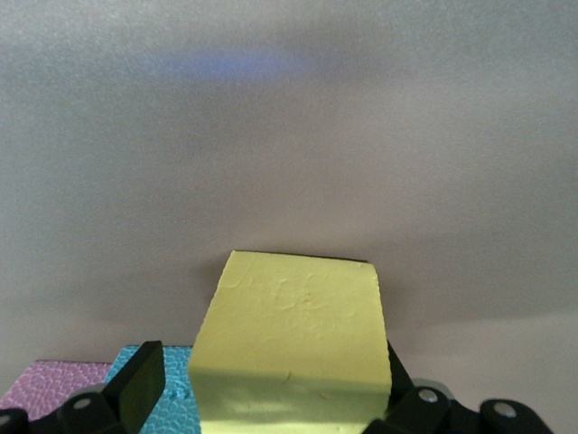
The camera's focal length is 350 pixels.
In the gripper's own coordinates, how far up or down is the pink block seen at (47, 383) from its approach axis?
It's 3.5 cm down in the gripper's frame.
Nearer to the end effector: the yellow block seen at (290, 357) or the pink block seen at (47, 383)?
Closest is the yellow block.
